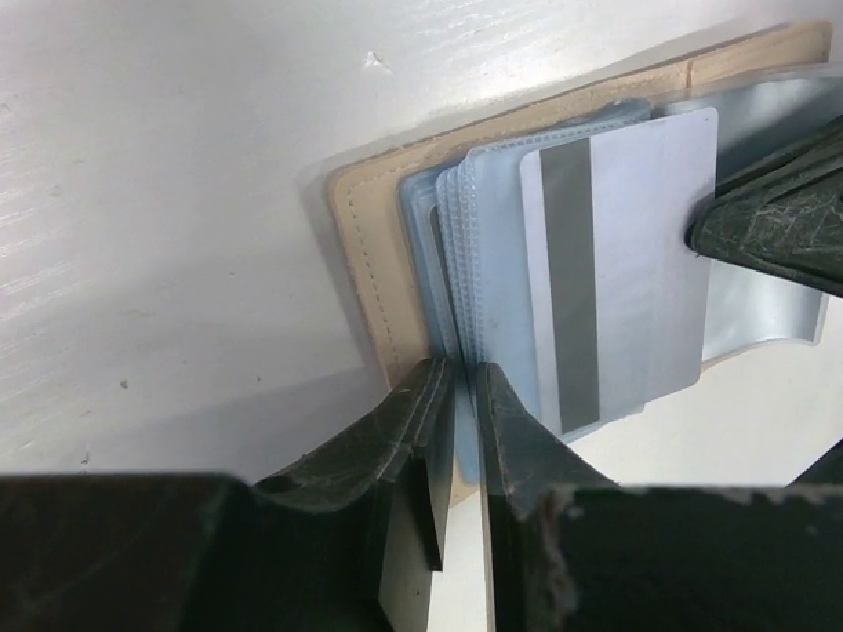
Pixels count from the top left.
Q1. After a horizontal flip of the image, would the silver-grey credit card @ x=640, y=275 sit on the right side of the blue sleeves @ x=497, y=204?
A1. no

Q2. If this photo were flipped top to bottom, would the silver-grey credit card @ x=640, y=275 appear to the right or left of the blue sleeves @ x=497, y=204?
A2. right

